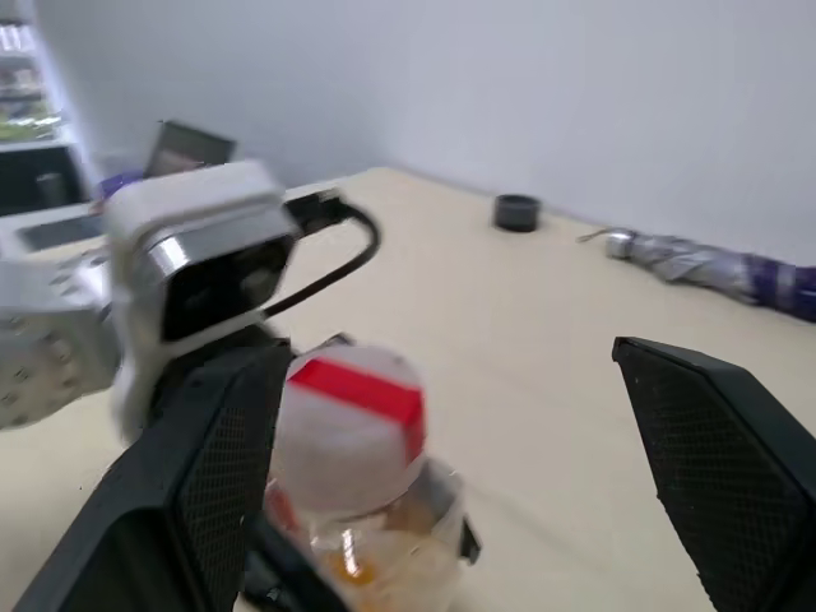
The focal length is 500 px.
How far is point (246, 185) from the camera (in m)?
0.144
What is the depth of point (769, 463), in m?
0.062
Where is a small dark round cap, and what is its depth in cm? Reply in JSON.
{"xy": [517, 211], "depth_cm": 65.3}
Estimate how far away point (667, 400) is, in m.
0.085
